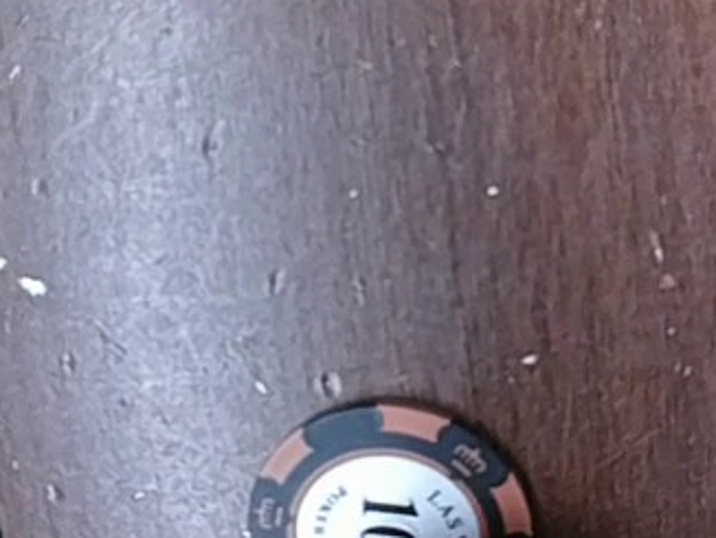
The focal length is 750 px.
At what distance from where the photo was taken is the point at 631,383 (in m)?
0.093

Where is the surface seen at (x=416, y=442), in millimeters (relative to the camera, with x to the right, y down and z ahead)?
(7, 23, 97)

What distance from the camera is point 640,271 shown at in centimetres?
9.1

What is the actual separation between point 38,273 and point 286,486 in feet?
0.158

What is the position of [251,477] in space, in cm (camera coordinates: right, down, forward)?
(-1.6, 2.9, 10.3)

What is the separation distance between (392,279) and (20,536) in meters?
0.077

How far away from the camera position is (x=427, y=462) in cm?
9.7

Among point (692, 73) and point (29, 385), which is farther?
point (29, 385)

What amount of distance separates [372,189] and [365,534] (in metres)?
0.047

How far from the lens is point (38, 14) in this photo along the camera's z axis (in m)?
0.101

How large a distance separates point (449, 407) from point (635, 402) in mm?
25

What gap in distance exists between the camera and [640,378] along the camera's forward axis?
0.093 m

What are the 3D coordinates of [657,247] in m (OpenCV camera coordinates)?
(0.038, -0.003, 0.090)

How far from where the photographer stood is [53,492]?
0.109m

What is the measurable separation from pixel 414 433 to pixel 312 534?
0.070 feet

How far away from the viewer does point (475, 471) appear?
0.314ft

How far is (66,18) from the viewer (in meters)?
0.100

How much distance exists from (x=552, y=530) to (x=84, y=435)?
0.070 meters

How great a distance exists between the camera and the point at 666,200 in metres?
0.090
